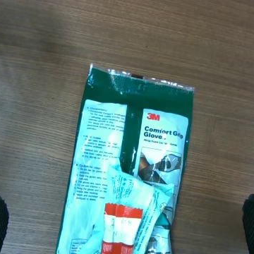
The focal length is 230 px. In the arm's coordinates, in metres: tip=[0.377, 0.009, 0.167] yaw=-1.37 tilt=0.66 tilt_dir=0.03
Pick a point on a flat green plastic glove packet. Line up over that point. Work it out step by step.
Flat green plastic glove packet: pixel (140, 141)
Spot straight below the gripper: (109, 186)
Offset right in the image ≈ 0.035 m
Offset up in the image ≈ 0.051 m
Image right, in the arm's axes = (cos(yaw), sin(yaw)) = (cos(-1.37), sin(-1.37)) = (0.199, -0.980)
Image up, in the arm's axes = (-sin(yaw), cos(yaw)) = (0.980, 0.199)
Move = offset right × image right + offset up × image up = 0.035 × (0.199, -0.980) + 0.051 × (0.980, 0.199) = (0.057, -0.024) m
New position = tip + move = (0.377, 0.009) + (0.057, -0.024) = (0.434, -0.015) m
Distance to move = √(0.057² + (-0.024)²) = 0.062 m
Lined up already (within 0.02 m)? 0.062 ≥ 0.02, so no
